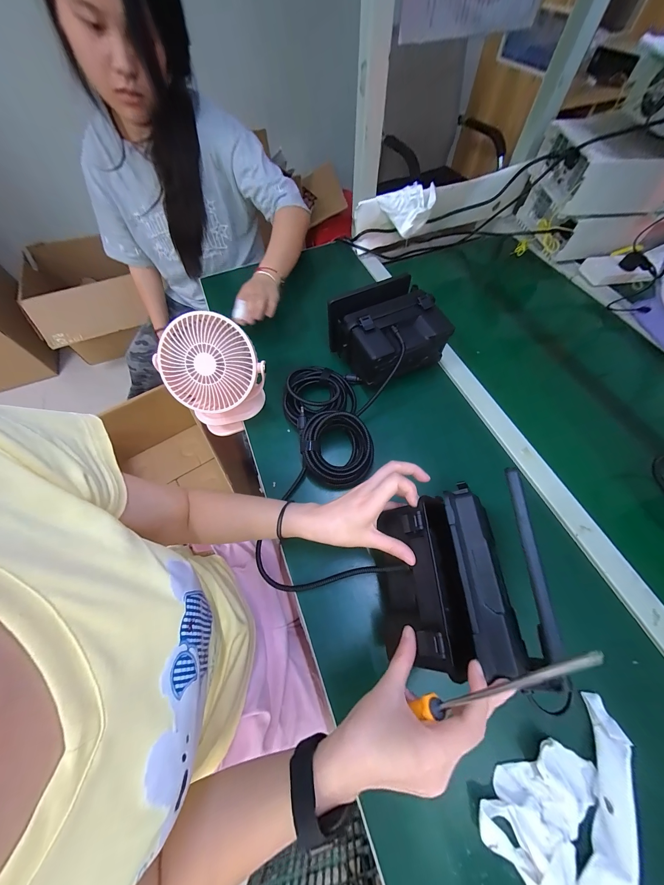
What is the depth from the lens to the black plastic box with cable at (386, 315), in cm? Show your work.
Edges: (332, 351), (439, 309)
Physical size parallel to the image plane ~ 21.3 cm
Size in the image = sqrt((439 - 332)**2 + (351 - 309)**2) = 115 px
Focal length ~ 280 px
Depth = focal length * physical size / size in the image = 280 * 21.3 / 115 = 51.9 cm
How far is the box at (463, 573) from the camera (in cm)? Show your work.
Edges: (433, 497), (489, 683)
Physical size parallel to the image plane ~ 21.9 cm
Size in the image = sqrt((489 - 433)**2 + (683 - 497)**2) = 194 px
Depth = focal length * physical size / size in the image = 280 * 21.9 / 194 = 31.6 cm
